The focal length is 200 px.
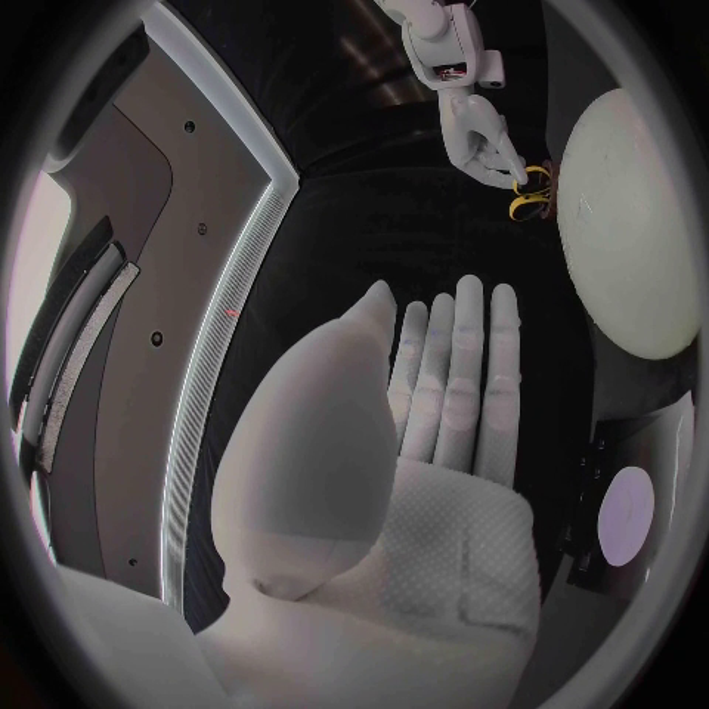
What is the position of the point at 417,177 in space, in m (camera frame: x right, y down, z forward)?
(0.303, -0.697, 0.821)

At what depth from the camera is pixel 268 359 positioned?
3.196 feet

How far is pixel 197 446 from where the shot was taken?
110.5cm

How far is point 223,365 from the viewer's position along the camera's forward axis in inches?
47.55

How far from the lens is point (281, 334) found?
97.3 centimetres

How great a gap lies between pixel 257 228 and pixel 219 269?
14.39 inches

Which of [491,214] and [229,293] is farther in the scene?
[229,293]

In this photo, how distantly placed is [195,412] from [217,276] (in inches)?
29.11

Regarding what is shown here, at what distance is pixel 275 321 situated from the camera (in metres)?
1.026

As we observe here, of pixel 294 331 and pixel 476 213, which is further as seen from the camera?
pixel 294 331

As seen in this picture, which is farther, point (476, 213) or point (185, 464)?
point (185, 464)

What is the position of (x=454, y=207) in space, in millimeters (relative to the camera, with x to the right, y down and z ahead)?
(403, -483, 684)

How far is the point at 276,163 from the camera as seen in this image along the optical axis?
115.9 centimetres

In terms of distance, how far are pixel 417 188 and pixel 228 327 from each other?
1310 millimetres

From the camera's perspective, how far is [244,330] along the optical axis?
1.176m

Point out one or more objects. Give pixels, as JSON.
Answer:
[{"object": "packet", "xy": [628, 511]}, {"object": "balloon", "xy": [635, 220]}]

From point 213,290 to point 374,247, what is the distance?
1.018m

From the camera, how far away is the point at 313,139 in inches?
41.83
